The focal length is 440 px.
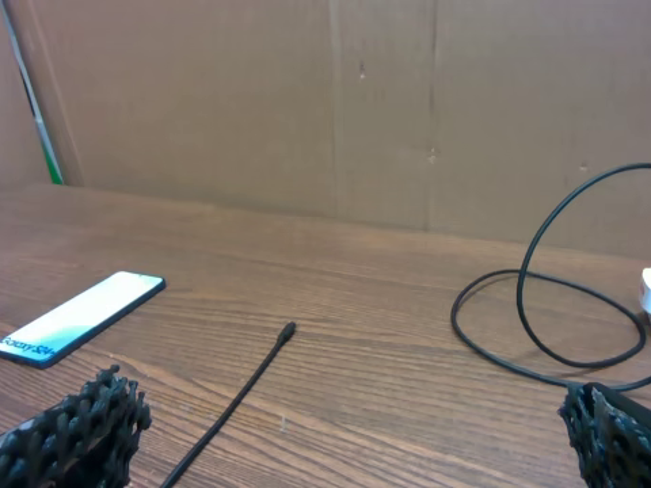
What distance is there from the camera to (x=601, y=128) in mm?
494

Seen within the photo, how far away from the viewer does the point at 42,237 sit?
2.342ft

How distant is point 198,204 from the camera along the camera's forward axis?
0.82m

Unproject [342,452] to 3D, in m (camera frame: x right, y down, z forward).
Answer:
(0.012, 0.145, 0.307)

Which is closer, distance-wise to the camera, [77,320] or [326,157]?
[77,320]

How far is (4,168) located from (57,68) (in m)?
0.26

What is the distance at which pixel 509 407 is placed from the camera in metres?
0.33

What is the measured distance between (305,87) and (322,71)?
0.04 metres

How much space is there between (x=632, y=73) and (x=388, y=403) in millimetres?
445

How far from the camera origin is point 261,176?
2.488 ft

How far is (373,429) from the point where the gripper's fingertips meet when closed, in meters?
0.25

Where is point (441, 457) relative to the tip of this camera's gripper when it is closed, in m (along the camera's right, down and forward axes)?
(0.072, 0.112, 0.201)

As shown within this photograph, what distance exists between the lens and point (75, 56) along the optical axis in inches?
35.22

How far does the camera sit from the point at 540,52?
0.49 m

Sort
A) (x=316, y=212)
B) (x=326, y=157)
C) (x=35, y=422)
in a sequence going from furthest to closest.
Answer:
(x=316, y=212) > (x=326, y=157) > (x=35, y=422)

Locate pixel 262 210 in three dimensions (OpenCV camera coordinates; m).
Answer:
(-0.108, -0.058, 0.784)

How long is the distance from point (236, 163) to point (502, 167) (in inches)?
17.37

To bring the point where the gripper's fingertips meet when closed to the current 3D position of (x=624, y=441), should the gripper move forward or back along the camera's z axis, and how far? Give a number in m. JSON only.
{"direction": "back", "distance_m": 0.022}

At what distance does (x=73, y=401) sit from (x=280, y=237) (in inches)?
22.73

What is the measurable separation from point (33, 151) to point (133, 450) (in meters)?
1.18

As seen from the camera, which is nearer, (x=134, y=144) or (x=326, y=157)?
(x=326, y=157)

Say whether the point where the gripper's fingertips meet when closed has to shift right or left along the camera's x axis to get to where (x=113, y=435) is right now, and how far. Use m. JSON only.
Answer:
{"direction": "left", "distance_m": 0.048}

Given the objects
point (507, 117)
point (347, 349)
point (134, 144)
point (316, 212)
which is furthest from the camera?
point (134, 144)

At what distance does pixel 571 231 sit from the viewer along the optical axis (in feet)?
1.82

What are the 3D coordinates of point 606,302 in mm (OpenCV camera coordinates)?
(299, 63, 443)

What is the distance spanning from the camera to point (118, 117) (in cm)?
89.3
